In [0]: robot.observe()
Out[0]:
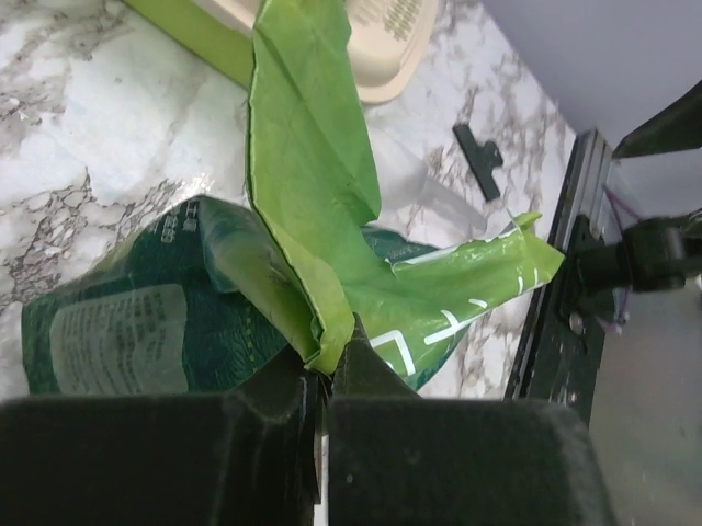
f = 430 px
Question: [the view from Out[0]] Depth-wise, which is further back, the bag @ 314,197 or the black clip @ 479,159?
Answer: black clip

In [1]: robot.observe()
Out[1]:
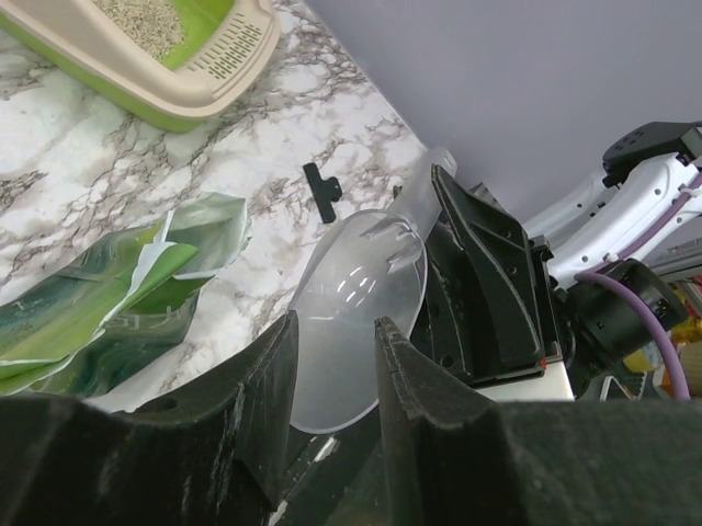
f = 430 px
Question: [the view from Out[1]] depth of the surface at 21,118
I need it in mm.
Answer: 501

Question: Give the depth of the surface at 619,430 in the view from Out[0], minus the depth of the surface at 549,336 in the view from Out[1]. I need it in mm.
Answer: 329

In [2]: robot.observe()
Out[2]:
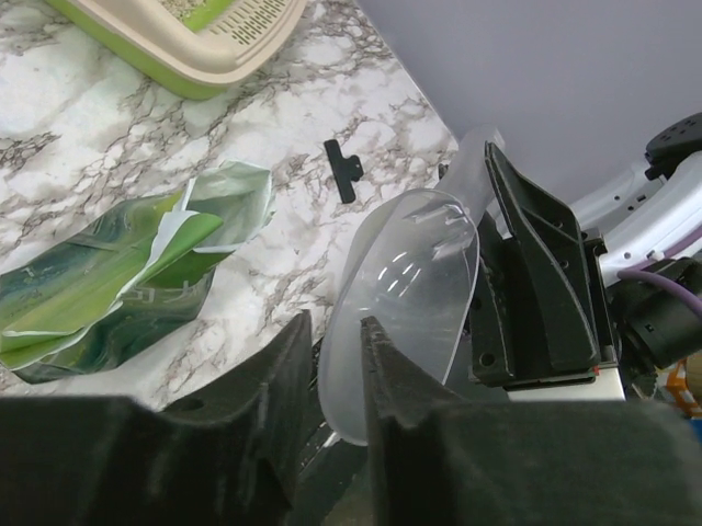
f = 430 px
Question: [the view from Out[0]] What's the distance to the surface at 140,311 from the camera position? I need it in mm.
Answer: 152

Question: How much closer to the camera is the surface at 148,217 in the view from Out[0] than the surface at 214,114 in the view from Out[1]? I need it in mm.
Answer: 251

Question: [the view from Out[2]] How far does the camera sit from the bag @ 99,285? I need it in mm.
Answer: 214

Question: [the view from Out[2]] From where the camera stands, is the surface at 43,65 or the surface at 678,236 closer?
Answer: surface at 678,236

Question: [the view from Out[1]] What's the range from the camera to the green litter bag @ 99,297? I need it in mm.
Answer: 250

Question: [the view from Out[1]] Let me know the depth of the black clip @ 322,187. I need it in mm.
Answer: 684

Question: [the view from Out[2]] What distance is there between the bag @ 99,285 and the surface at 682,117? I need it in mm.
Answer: 773

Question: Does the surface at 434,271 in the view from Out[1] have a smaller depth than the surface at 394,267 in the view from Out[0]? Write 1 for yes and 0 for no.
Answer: 0

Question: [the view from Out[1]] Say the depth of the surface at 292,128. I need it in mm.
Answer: 696

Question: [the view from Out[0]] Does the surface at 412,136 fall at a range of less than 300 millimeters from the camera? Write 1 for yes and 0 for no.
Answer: 0

